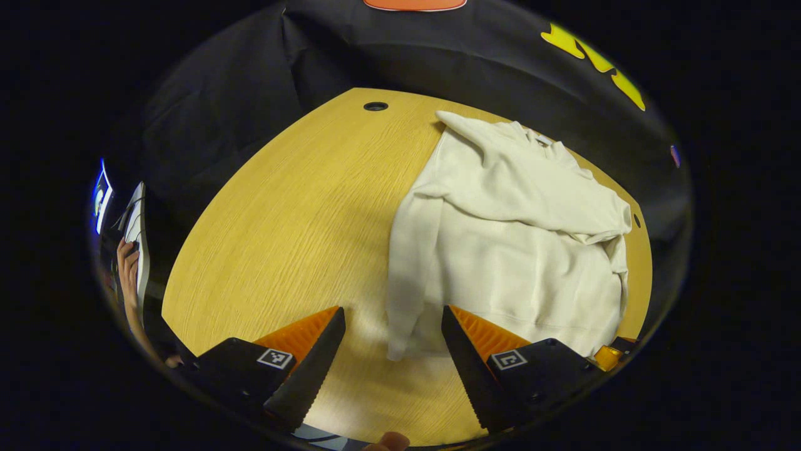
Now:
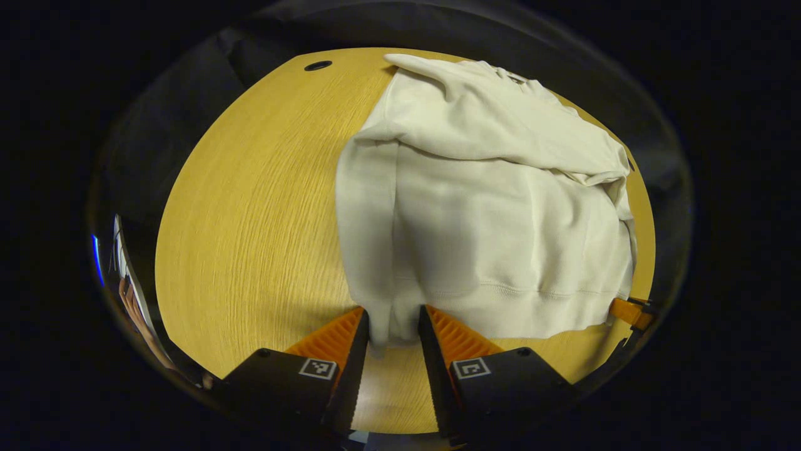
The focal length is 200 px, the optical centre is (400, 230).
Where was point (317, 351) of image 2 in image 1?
on the gripper
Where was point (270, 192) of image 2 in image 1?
moved
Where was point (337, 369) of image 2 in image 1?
on the gripper
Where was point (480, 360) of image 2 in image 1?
on the gripper
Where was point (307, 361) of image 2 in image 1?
on the gripper
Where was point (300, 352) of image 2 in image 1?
on the gripper
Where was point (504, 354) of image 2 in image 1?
on the gripper
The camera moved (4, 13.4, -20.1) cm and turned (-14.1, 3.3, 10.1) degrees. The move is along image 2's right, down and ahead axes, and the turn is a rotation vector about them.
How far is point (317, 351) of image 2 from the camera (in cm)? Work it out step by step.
In image 1: it moves with the camera, so can't triangulate
Depth ≈ 8.0 cm
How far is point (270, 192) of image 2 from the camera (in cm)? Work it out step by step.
In image 1: it moved, so can't triangulate
Depth ≈ 14.0 cm
